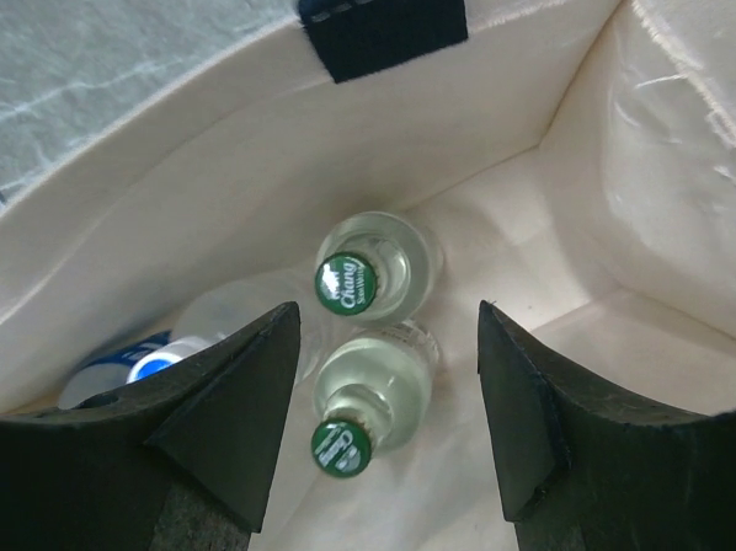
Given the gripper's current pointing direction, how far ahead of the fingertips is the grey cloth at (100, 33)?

30.8 cm.

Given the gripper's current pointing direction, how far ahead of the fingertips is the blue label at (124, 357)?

2.8 cm.

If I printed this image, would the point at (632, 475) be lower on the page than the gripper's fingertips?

Yes.

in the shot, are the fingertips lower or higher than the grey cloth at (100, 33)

Lower.

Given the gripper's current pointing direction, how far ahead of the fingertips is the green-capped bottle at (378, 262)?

5.7 cm.

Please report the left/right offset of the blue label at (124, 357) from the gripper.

13.0 cm to the left.

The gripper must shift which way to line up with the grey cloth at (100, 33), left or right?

Left.

